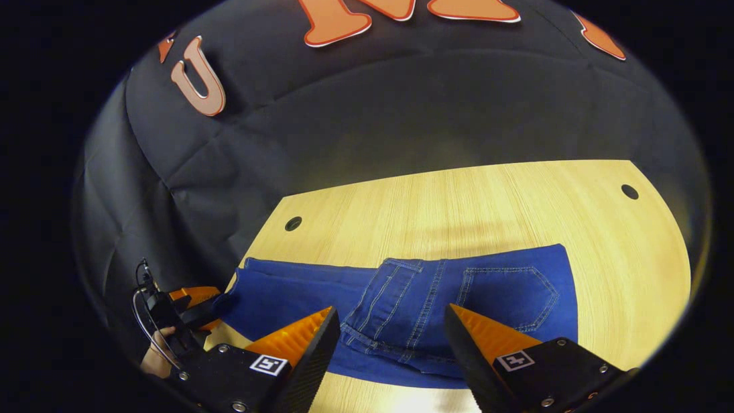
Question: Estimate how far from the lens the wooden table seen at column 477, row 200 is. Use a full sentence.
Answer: Seen from the camera, the wooden table seen at column 477, row 200 lies at a depth of 0.391 m.

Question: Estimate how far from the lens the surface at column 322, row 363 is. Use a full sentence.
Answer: Seen from the camera, the surface at column 322, row 363 lies at a depth of 0.086 m.

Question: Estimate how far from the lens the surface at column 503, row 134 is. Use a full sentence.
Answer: Seen from the camera, the surface at column 503, row 134 lies at a depth of 0.355 m.

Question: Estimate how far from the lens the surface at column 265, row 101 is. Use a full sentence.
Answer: Seen from the camera, the surface at column 265, row 101 lies at a depth of 0.403 m.

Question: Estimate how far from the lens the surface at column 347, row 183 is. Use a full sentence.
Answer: Seen from the camera, the surface at column 347, row 183 lies at a depth of 0.604 m.

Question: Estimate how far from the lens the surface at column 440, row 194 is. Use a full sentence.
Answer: Seen from the camera, the surface at column 440, row 194 lies at a depth of 0.448 m.

